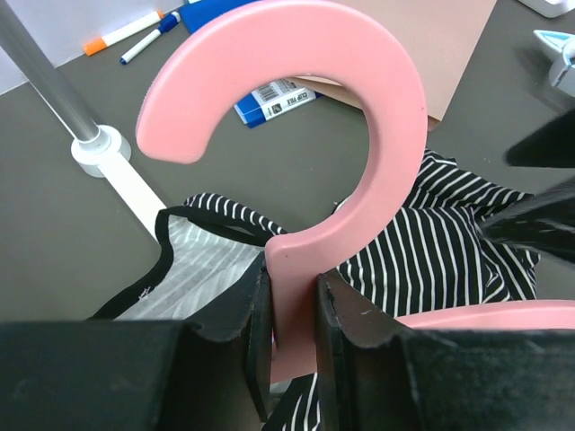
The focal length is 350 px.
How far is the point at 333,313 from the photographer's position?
83mm

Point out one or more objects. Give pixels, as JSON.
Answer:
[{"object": "hanger", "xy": [395, 117]}]

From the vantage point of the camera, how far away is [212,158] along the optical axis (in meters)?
0.414

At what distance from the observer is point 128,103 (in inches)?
17.87

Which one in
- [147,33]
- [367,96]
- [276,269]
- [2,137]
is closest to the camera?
[367,96]

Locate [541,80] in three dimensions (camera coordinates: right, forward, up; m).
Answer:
(0.318, 0.442, 0.173)

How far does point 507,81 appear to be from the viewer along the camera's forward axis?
44.4 cm

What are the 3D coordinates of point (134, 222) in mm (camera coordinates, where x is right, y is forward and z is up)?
(-174, 385, -7)

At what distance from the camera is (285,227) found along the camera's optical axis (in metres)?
0.376

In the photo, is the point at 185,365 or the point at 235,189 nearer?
the point at 185,365

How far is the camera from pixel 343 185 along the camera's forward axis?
0.393 metres

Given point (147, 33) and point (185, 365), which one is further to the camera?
point (147, 33)

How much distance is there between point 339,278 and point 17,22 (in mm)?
323

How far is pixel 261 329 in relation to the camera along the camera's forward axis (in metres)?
0.090

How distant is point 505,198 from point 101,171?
42.3 centimetres

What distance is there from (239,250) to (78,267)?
0.176 m

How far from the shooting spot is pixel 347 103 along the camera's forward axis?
0.439m

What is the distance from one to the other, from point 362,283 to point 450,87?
0.254 metres
